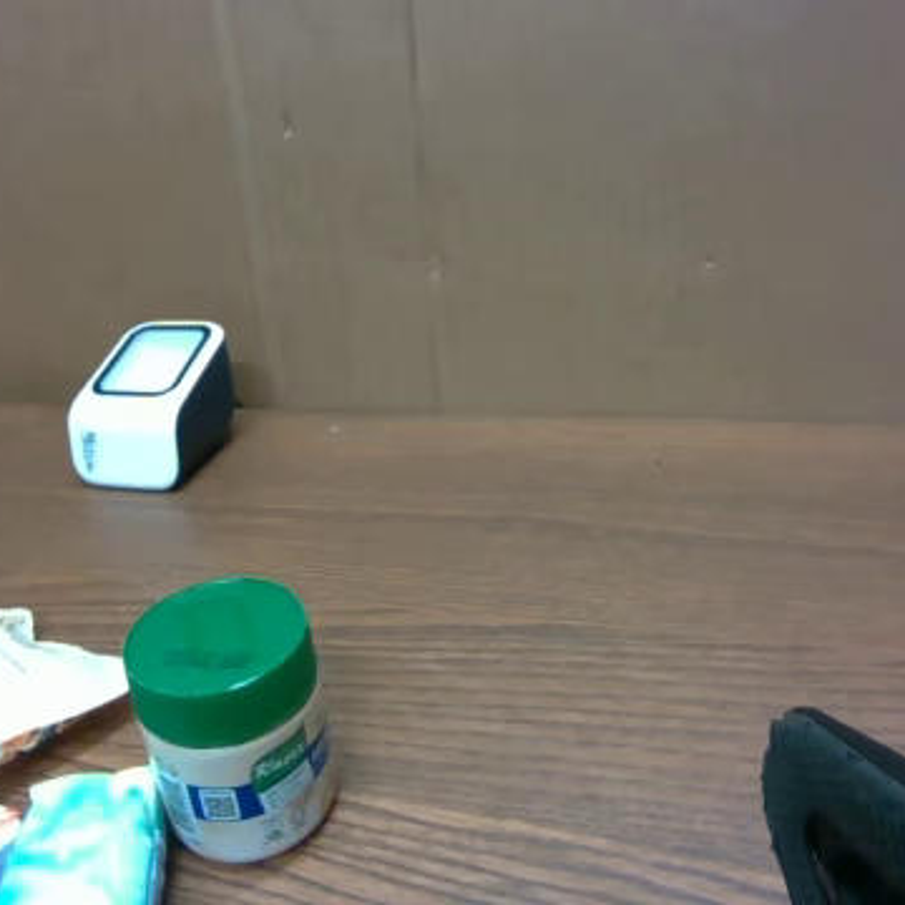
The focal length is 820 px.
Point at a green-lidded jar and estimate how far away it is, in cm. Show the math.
Pixel: (219, 654)
Endpoints: (203, 585), (263, 855)
Size in the image = sqrt((263 - 203)**2 + (855 - 585)**2) = 277 px
Actual size ~ 9.8 cm
Distance = focal length * actual size / size in the image = 820 * 9.8 / 277 = 29.0 cm
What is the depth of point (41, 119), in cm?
65.6
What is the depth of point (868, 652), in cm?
36.1
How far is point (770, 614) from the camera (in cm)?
39.1
